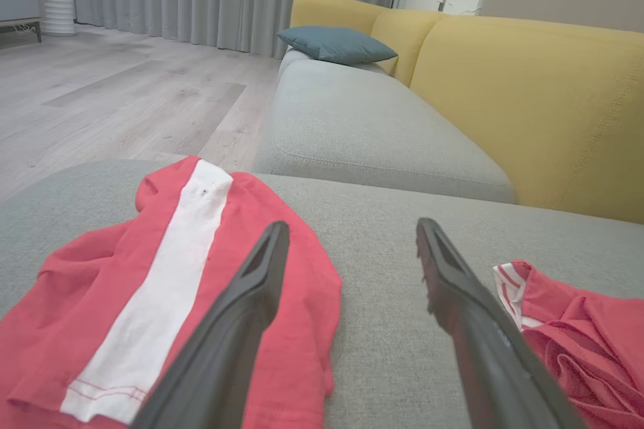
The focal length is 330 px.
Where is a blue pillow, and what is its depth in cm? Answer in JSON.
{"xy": [337, 44], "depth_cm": 158.6}
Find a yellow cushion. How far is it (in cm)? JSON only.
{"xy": [588, 103], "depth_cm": 62.0}
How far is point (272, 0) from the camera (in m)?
3.223
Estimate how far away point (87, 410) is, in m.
0.153
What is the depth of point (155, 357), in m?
0.182
